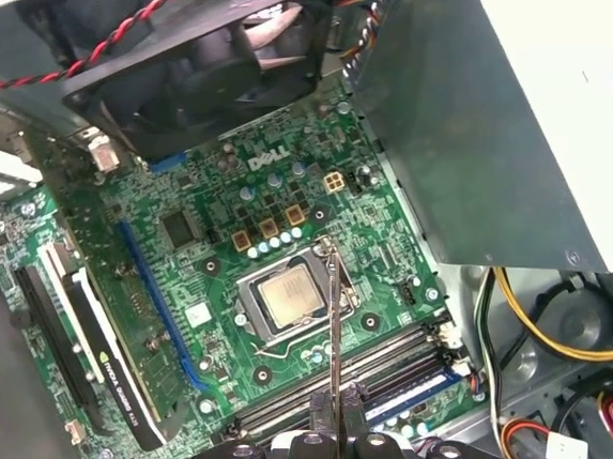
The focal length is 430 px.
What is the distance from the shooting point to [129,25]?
4.69 inches

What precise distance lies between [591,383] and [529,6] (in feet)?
0.74

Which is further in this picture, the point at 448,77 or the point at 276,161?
the point at 276,161

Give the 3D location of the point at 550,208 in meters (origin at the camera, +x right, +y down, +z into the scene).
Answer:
(0.085, -0.007, 0.146)

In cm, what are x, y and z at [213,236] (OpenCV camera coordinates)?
(-5.6, 0.5, 25.8)

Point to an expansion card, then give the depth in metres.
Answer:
(98, 336), 0.189 metres

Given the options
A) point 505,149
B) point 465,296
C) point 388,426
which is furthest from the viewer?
point 465,296

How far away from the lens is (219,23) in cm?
12.6

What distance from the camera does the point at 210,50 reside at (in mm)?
154

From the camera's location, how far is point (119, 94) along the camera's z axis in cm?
15.4

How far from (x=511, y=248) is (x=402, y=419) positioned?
13.7 centimetres

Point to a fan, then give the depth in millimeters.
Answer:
[205, 69], 155 millimeters

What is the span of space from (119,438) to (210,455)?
196 millimetres

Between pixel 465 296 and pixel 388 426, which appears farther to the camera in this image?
pixel 465 296

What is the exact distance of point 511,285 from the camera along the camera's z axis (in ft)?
0.94

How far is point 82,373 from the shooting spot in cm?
24.7

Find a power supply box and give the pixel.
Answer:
(525,122)

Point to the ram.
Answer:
(333, 315)

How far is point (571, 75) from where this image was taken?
134mm

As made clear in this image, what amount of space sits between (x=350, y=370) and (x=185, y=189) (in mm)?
152

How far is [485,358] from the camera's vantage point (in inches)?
10.47
